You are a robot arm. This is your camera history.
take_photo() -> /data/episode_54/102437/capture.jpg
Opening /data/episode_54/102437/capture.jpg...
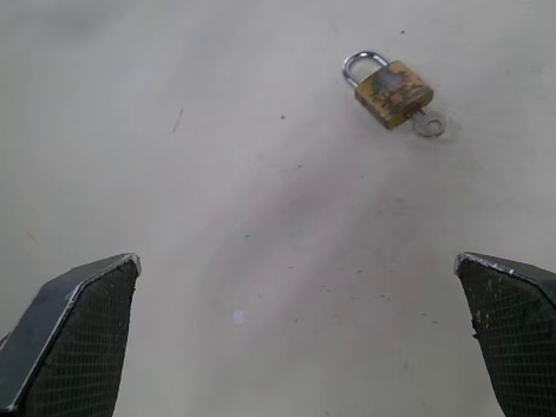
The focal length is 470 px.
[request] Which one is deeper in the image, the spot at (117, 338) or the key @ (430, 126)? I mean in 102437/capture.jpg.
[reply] The key @ (430, 126), by depth.
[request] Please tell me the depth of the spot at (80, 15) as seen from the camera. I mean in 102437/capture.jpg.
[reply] 280 millimeters.
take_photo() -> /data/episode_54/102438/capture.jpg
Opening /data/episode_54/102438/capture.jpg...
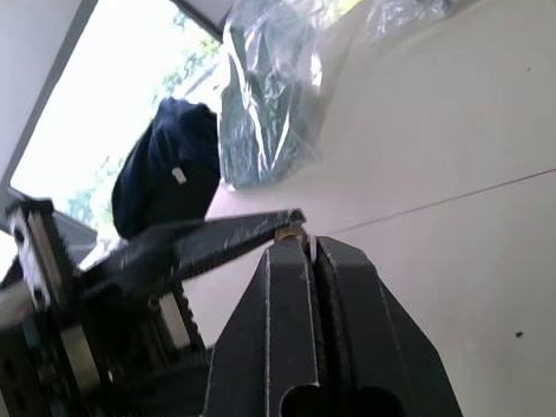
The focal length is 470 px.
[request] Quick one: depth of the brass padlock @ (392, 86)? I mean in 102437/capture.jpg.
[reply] Approximately 182 millimeters.
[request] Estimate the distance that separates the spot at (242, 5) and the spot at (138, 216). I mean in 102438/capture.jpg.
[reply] Estimated: 588 millimeters.
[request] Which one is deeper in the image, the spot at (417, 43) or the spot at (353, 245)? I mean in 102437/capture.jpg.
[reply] The spot at (417, 43) is more distant.
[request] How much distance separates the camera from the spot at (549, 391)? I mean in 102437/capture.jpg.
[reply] The depth is 70 millimeters.
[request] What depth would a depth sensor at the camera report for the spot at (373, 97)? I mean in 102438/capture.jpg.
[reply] Looks like 445 millimeters.
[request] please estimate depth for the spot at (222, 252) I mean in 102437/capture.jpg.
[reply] Somewhere near 173 millimeters.
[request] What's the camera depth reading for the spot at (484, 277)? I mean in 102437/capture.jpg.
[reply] Estimated at 93 millimeters.
